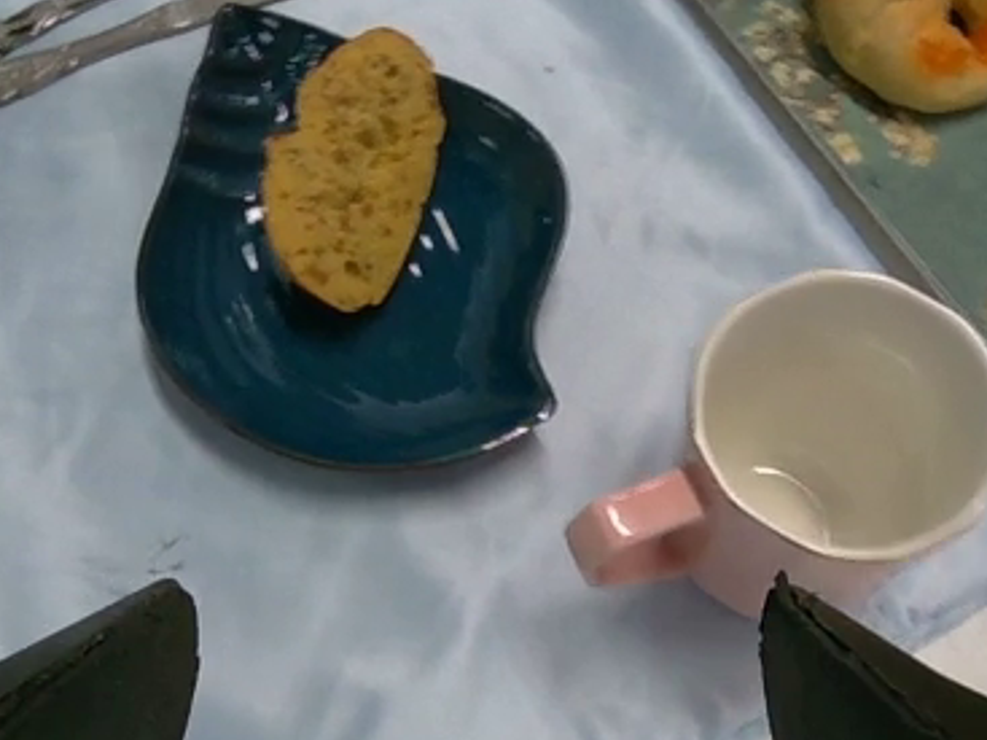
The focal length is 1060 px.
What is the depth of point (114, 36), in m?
0.445
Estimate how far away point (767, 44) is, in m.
0.446
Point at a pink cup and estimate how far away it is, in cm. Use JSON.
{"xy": [845, 437], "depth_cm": 33.6}
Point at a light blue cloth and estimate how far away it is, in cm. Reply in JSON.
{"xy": [14, 507], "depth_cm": 37.1}
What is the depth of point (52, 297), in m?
0.403
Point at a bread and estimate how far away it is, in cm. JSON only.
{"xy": [353, 160], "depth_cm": 37.3}
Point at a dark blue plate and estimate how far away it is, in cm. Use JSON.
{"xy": [203, 345], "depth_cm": 36.8}
